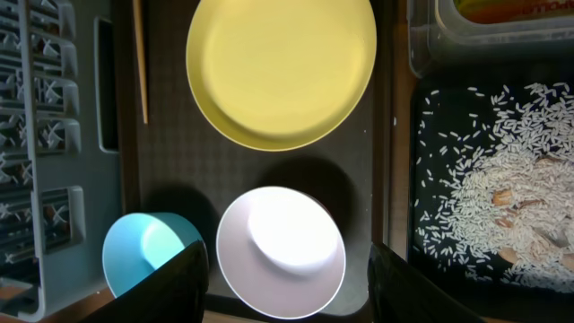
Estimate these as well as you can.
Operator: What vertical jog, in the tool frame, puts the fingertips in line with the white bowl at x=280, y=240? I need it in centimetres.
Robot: down by 12.9
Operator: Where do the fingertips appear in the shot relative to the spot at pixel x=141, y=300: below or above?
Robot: above
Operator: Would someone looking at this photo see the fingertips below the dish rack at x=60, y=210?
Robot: yes
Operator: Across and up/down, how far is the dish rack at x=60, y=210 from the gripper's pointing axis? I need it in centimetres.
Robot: left by 22.8, then down by 9.7
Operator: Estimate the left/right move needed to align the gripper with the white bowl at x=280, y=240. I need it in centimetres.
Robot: left by 0.5
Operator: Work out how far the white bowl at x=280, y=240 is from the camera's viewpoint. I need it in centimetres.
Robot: 30.0
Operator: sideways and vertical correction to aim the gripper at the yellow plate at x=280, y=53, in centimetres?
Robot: left by 0.6, then up by 4.8
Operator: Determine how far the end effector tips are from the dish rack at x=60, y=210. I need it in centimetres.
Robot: 30.2
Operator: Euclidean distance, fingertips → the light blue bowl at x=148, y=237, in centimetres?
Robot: 30.9
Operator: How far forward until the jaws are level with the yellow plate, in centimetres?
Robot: 22.9
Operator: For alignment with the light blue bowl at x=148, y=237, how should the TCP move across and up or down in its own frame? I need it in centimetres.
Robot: left by 16.6, then down by 15.9
